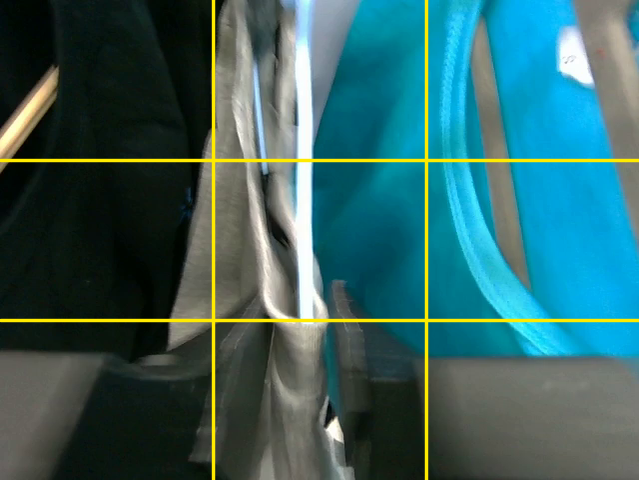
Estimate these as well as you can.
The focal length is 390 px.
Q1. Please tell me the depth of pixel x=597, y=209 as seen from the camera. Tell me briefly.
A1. Depth: 117 millimetres.

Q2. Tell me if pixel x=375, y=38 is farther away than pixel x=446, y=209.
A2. yes

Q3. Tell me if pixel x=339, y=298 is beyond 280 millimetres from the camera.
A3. no

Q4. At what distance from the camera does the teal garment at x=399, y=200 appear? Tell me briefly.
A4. 243 millimetres or so.

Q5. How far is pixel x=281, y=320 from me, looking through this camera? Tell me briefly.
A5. I'd estimate 110 millimetres.

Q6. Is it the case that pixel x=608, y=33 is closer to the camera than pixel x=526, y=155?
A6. yes

